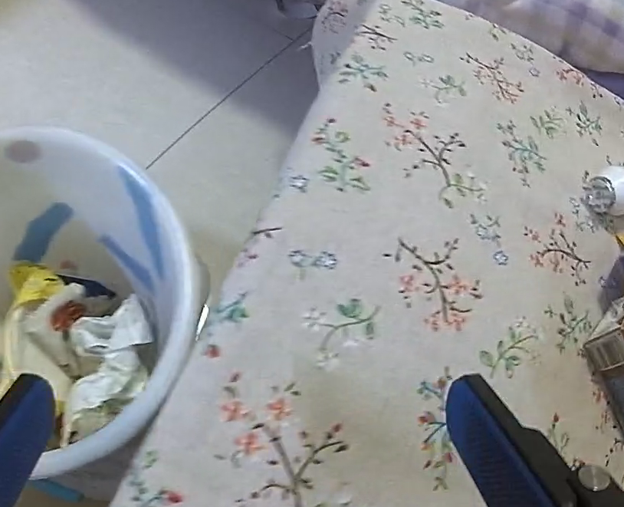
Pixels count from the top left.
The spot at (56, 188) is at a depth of 0.26 m.
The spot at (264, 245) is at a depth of 0.23 m.
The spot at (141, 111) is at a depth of 0.62 m.
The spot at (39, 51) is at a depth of 0.61 m.
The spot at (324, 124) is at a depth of 0.27 m.
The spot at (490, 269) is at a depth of 0.25 m.
